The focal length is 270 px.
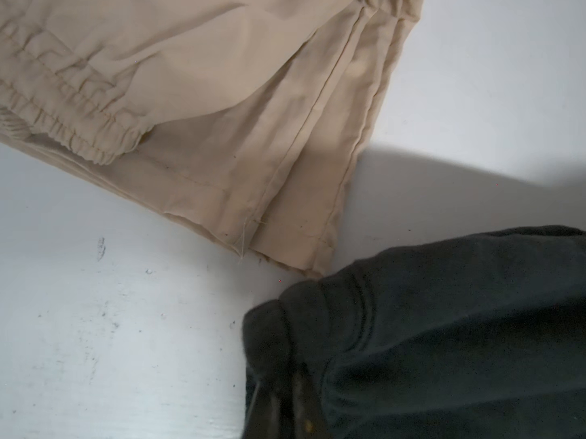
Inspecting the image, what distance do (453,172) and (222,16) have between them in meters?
0.207

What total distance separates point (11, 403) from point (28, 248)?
7.8cm

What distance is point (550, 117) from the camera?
0.899 feet

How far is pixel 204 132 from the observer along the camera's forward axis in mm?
178

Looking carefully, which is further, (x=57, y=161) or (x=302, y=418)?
(x=57, y=161)

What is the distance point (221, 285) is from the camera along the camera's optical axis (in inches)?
7.01

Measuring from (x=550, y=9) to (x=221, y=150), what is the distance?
0.377m

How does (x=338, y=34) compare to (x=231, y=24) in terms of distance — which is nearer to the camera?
(x=231, y=24)

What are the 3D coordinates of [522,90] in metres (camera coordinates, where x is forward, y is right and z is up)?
(0.270, 0.220, 0.116)

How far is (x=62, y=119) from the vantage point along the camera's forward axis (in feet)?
0.453

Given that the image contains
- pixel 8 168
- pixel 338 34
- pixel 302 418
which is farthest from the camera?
pixel 338 34

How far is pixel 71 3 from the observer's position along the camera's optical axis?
13.5 centimetres

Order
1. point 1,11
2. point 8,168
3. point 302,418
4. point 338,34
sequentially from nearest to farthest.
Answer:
point 302,418 → point 1,11 → point 8,168 → point 338,34

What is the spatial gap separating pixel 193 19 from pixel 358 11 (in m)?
0.132

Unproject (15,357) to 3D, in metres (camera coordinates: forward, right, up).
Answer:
(0.146, -0.153, -0.071)

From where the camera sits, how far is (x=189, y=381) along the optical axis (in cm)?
16.7

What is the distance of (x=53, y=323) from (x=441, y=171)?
289mm

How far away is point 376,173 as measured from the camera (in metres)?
0.217

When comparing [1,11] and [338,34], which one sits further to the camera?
[338,34]

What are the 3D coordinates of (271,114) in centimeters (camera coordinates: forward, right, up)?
(18.2, -1.4, 6.6)

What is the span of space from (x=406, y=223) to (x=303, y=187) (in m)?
0.090

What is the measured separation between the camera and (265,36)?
0.157 metres

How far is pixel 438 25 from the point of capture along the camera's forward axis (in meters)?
0.252
